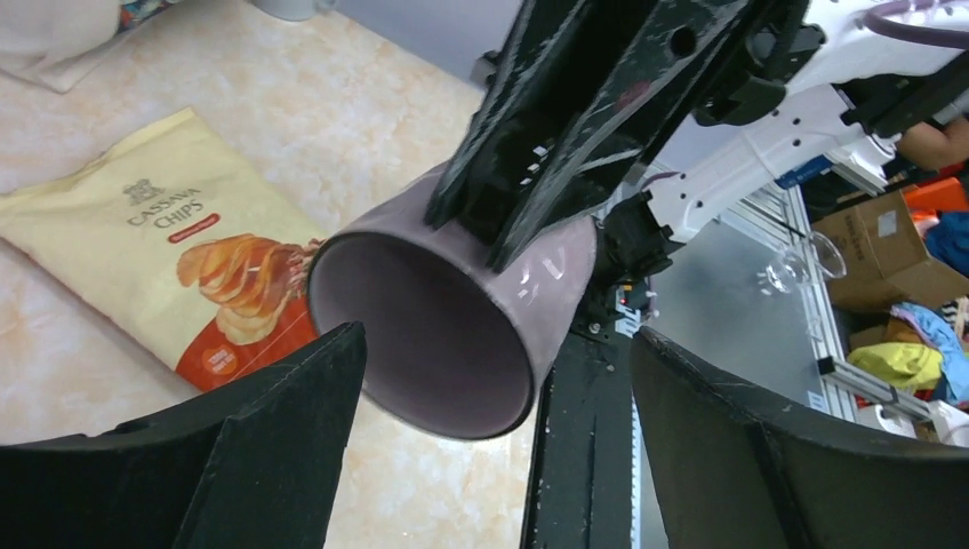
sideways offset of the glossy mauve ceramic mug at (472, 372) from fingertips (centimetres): left by 0.8
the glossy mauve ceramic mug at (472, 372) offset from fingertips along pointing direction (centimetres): 1.0
